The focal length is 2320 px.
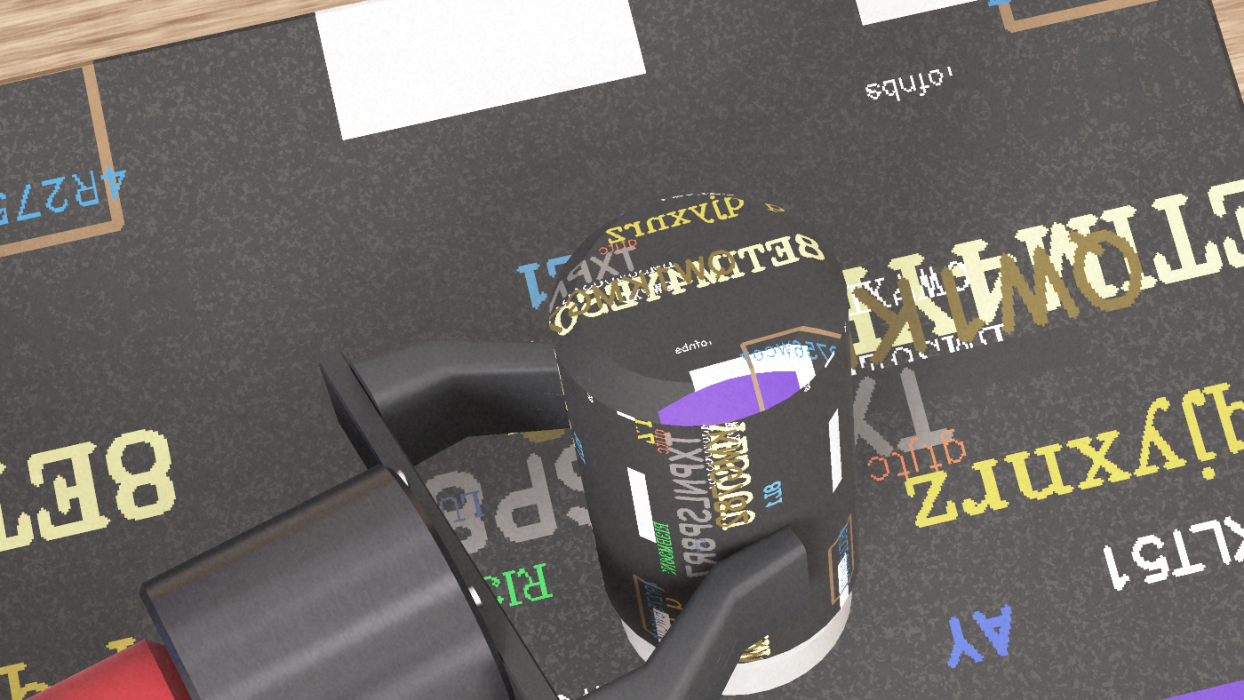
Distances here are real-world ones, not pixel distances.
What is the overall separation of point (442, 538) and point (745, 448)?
0.07 meters

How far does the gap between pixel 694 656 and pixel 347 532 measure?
0.242 feet

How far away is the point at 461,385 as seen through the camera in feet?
1.70

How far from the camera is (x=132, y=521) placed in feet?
2.01

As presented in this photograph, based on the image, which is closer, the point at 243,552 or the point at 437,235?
the point at 243,552

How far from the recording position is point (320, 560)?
46.3 cm

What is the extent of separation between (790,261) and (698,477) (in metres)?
0.05

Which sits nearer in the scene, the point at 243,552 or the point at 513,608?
the point at 243,552

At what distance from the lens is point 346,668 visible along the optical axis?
17.93 inches

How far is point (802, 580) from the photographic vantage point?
1.588 ft

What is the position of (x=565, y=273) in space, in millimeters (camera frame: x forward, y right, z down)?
(473, -12, -16)

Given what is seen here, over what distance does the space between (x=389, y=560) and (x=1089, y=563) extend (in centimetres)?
22.6

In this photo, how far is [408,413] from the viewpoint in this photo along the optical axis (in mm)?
516

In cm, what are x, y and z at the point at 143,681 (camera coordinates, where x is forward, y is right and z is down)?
(46.3, -9.5, 6.6)

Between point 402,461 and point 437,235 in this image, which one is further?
point 437,235

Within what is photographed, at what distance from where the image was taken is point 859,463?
61.7 cm

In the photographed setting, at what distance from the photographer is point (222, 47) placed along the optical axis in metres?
0.64
